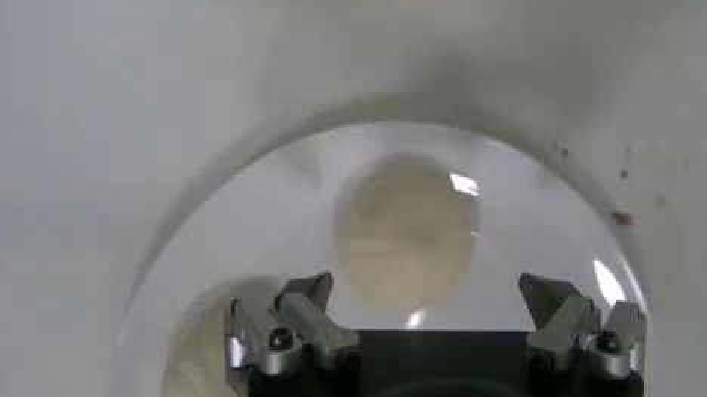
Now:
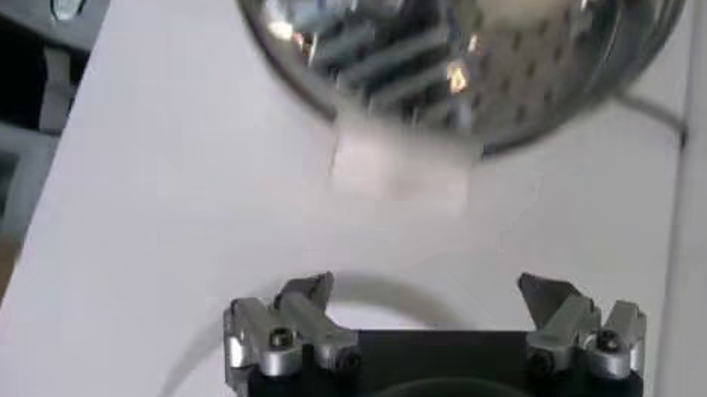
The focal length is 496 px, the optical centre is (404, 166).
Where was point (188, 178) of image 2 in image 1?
[119, 10]
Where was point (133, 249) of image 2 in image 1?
[54, 123]
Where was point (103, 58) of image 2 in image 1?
out of view
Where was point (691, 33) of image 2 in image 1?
out of view
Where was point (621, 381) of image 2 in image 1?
on the gripper
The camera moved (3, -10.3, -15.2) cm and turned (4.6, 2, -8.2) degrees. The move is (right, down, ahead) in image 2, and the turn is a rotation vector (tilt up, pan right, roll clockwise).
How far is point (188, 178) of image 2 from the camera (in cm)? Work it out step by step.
Match in image 1: (119, 10)
Lens distortion: small
With the camera's turn undone = (119, 10) rotated by (-4.6, -2, 8.2) degrees = (126, 10)
Disparity in y = 10 - 178 = -168 px
Pixels from centre = 10 - 166 = -156 px
Depth = (focal length * move down - pixels from centre * move ahead) / disparity = (496 * (-10.3) - (-156) * (-15.2)) / (-168) = (-5108.8 - 2371.2) / (-168) = -7480 / (-168) = 44.5 cm
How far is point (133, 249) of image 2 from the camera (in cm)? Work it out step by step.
Match in image 1: (54, 123)
Lens distortion: small
With the camera's turn undone = (54, 123) rotated by (-4.6, -2, 8.2) degrees = (37, 111)
Disparity in y = 111 - 249 = -138 px
Pixels from centre = 111 - 166 = -55 px
Depth = (focal length * move down - pixels from centre * move ahead) / disparity = (496 * (-10.3) - (-55) * (-15.2)) / (-138) = (-5108.8 - 836) / (-138) = -5944.8 / (-138) = 43.1 cm
